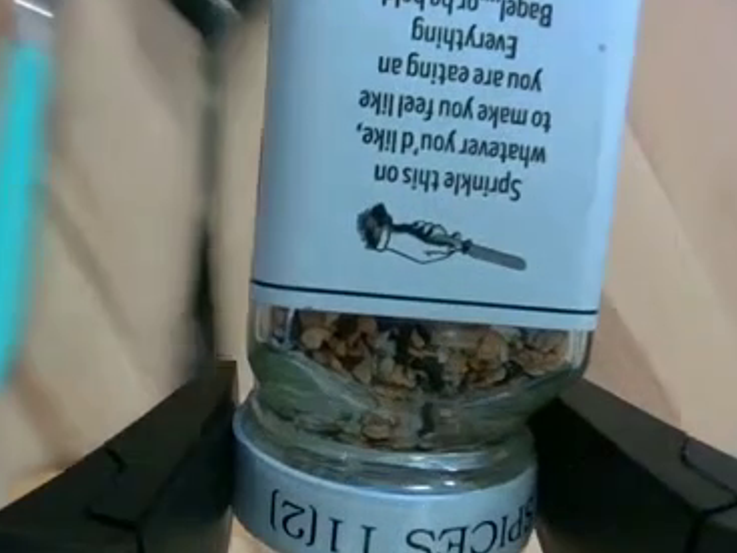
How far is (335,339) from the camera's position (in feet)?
0.244

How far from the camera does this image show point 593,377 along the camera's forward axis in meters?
0.218

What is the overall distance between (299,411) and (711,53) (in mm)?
196

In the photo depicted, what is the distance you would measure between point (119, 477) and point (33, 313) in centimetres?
16.8

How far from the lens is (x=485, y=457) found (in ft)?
0.270

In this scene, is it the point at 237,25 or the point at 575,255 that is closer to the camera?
the point at 575,255

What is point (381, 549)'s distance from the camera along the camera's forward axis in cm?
7.7

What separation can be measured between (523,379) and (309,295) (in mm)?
28

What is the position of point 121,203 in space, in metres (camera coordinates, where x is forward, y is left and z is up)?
(0.209, 0.081, 0.024)

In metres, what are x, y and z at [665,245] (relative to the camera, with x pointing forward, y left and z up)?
(0.215, -0.095, 0.010)

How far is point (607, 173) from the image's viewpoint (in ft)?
0.254

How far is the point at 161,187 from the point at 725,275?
0.184 m

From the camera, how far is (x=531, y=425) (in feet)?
0.327

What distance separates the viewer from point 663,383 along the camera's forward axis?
0.218 m

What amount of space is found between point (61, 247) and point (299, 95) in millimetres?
167

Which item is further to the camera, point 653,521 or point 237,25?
point 237,25

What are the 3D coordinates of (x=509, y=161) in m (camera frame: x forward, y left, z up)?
(0.073, -0.015, 0.013)

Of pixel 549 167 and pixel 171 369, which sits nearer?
pixel 549 167

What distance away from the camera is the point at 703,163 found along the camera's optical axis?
0.214 m

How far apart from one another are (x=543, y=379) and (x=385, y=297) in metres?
0.023

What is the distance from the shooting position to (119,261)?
0.689ft
